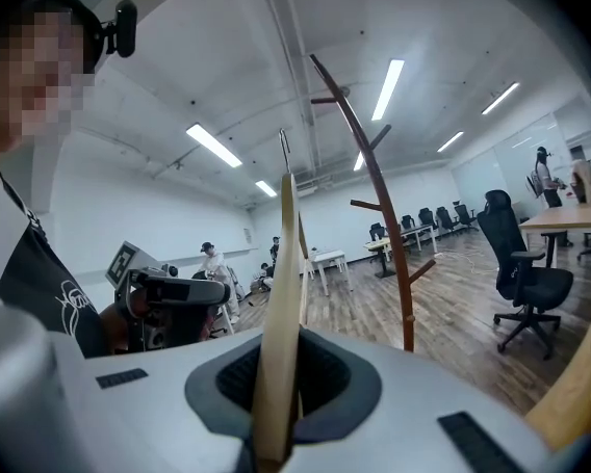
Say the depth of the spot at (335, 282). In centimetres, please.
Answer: 364.5 cm
